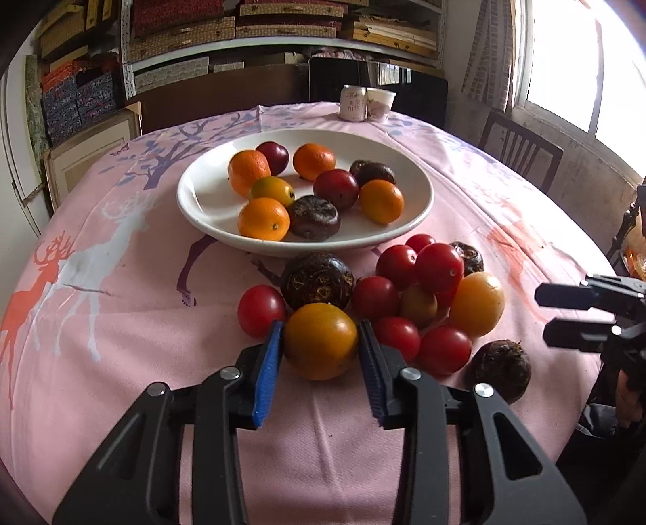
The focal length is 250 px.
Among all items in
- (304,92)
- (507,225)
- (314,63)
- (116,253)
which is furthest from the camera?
(304,92)

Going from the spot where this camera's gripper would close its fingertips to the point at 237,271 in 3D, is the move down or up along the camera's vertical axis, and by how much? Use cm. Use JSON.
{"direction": "up", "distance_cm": 3.1}

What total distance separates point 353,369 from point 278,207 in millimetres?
116

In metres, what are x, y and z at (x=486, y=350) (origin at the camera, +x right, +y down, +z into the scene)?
(0.097, 0.049, 0.116)

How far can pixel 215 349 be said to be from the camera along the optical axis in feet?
0.432

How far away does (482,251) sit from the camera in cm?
20.4

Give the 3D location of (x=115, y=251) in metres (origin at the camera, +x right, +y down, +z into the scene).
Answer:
(-0.202, -0.014, 0.185)

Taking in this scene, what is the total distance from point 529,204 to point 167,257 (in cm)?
49.6

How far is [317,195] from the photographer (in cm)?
20.5

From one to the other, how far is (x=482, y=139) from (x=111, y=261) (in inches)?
46.03

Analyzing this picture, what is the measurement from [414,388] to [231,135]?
1.703ft

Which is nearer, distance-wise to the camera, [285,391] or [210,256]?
[285,391]

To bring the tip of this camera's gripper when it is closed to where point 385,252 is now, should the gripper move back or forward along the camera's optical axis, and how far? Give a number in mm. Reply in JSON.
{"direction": "forward", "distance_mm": 31}

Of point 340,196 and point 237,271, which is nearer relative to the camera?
point 237,271

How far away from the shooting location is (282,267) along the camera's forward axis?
18.3 centimetres

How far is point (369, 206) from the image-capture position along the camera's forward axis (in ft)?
0.655

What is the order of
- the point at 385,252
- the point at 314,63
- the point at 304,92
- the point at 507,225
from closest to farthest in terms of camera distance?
the point at 385,252 < the point at 507,225 < the point at 314,63 < the point at 304,92

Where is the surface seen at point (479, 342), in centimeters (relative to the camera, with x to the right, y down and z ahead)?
(10.6, 5.1, 13.5)

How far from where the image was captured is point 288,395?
116mm

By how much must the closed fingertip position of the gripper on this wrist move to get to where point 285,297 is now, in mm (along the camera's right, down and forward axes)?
(-19, -17, 7)

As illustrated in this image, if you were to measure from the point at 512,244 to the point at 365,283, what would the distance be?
0.203 meters

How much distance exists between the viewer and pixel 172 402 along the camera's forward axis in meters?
0.064

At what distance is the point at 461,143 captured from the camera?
452 millimetres

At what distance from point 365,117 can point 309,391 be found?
612 millimetres

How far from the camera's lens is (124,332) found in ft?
0.422

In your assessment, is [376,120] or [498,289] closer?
[498,289]

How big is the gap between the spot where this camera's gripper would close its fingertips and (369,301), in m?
0.032
